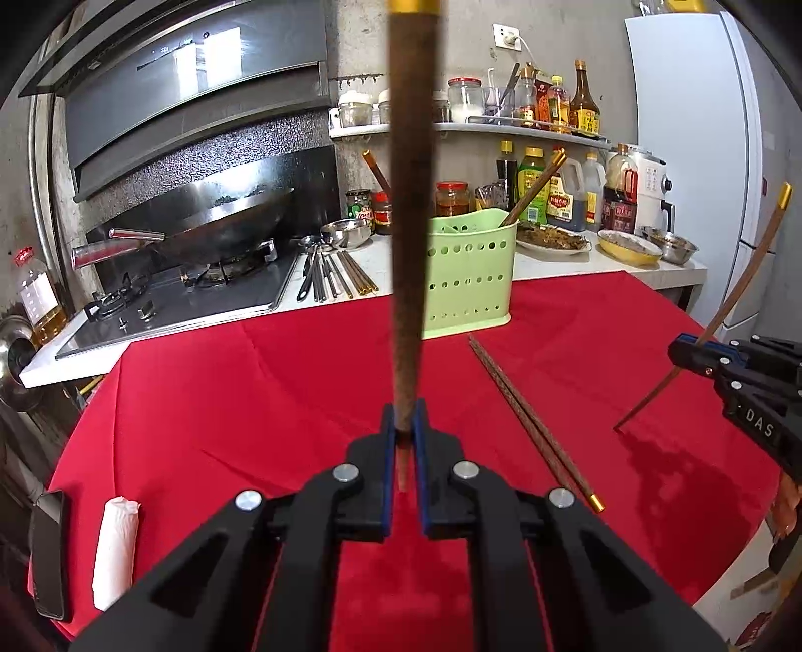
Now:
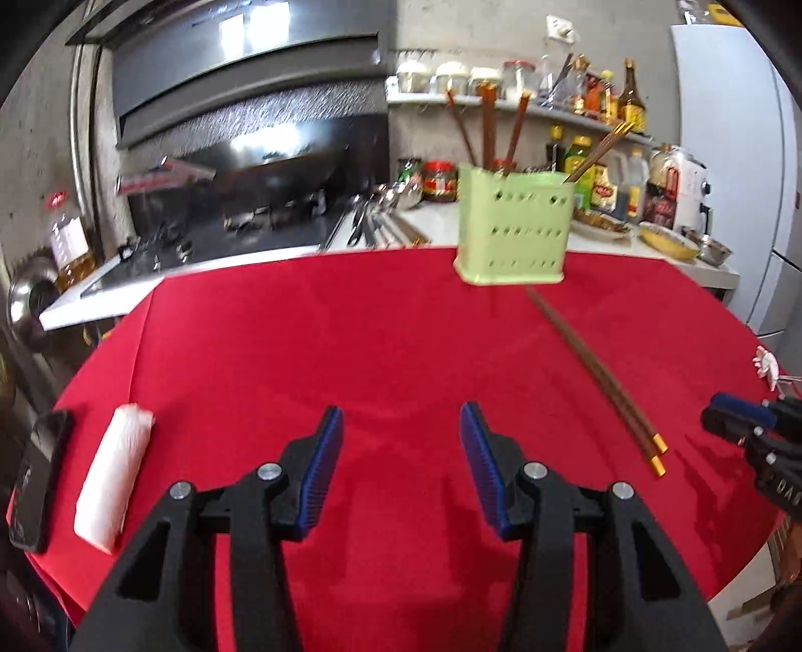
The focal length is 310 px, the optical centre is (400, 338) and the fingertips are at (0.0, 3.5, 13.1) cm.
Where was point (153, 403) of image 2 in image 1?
[136, 486]
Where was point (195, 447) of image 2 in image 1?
[178, 528]
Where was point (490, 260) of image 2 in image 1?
[432, 315]
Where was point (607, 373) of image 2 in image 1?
[546, 435]
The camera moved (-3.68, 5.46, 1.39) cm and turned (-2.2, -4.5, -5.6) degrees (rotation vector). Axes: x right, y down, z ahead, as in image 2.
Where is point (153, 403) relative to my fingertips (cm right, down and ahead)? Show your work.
In image 1: (136, 486)
Lens distortion: too large to triangulate
Depth ≈ 20.6 cm
Right of the camera ≈ -22.0 cm
Down from the camera ≈ 5.8 cm
Offset = (right, down, depth) - fingertips = (-22.0, 5.8, 20.6) - (0.0, 3.5, 13.1) = (-22.0, 2.3, 7.5) cm
Would the fingertips close on that exact spot? no
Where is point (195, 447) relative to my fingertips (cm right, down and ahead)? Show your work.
In image 1: (178, 528)
Lens distortion: too large to triangulate
Depth ≈ 17.6 cm
Right of the camera ≈ -14.6 cm
Down from the camera ≈ 7.8 cm
Offset = (right, down, depth) - fingertips = (-14.6, 7.8, 17.6) - (0.0, 3.5, 13.1) = (-14.6, 4.3, 4.5) cm
Would the fingertips close on that exact spot? no
